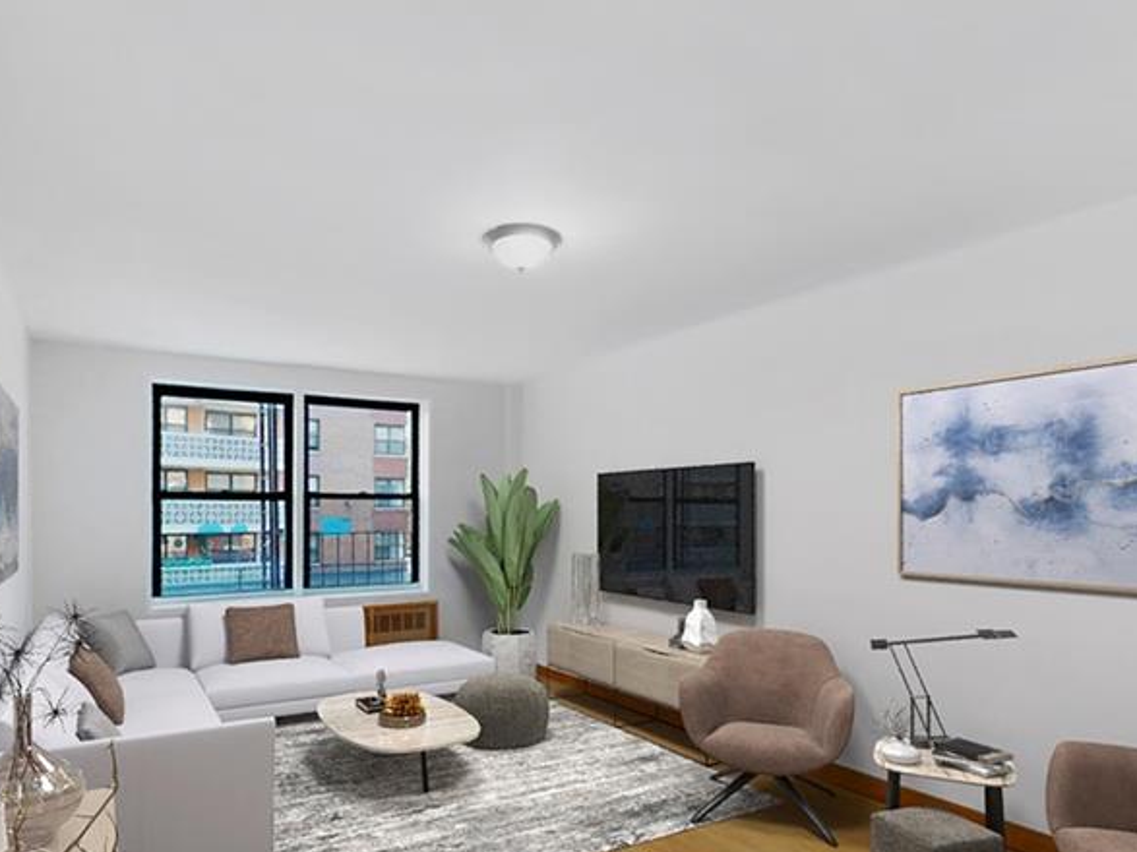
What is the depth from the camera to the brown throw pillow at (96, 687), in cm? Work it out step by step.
Opposite edges: (71, 655), (124, 721)
Real size parallel to the image plane ≈ 37.4 cm
Size in pixels = √((124 - 71)² + (721 - 655)²) = 85 px
Focal length ≈ 760 px
Distance = focal length · real size / size in pixels = 760 · 37.4 / 85 = 334.4 cm
